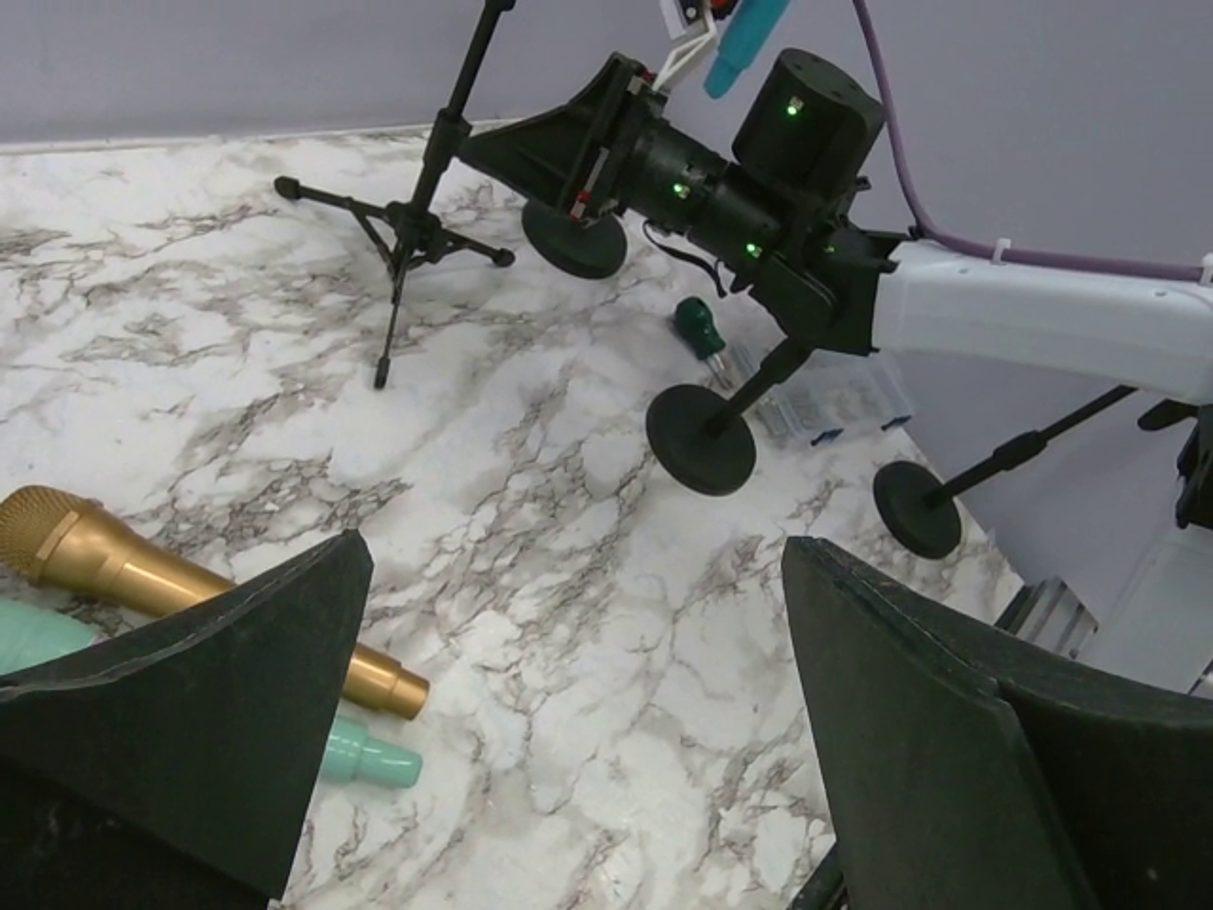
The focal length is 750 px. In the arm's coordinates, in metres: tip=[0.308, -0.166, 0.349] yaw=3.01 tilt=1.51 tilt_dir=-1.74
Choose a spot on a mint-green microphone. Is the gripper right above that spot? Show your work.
Mint-green microphone: pixel (35, 636)
Where the gripper would land: (319, 829)
Offset right in the image ≈ -0.148 m
Offset up in the image ≈ 0.063 m
Image right, in the arm's axes = (cos(yaw), sin(yaw)) = (cos(3.01), sin(3.01)) = (-0.991, 0.131)
Image up, in the arm's axes = (-sin(yaw), cos(yaw)) = (-0.131, -0.991)
Move = offset right * image right + offset up * image up = -0.148 * (-0.991, 0.131) + 0.063 * (-0.131, -0.991) = (0.138, -0.082) m
New position = tip + move = (0.308, -0.166) + (0.138, -0.082) = (0.446, -0.248) m
Length of the move = sqrt(0.138^2 + (-0.082)^2) = 0.161 m
Lined up (within 0.02 m)? 0.161 >= 0.02, so no
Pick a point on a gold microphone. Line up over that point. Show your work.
Gold microphone: pixel (61, 541)
Where the gripper would land: (319, 829)
Offset right in the image ≈ -0.154 m
Offset up in the image ≈ 0.109 m
Image right, in the arm's axes = (cos(yaw), sin(yaw)) = (cos(3.01), sin(3.01)) = (-0.991, 0.131)
Image up, in the arm's axes = (-sin(yaw), cos(yaw)) = (-0.131, -0.991)
Move = offset right * image right + offset up * image up = -0.154 * (-0.991, 0.131) + 0.109 * (-0.131, -0.991) = (0.138, -0.128) m
New position = tip + move = (0.308, -0.166) + (0.138, -0.128) = (0.446, -0.294) m
Length of the move = sqrt(0.138^2 + (-0.128)^2) = 0.188 m
Lined up to begin with (within 0.02 m)? 0.188 >= 0.02, so no
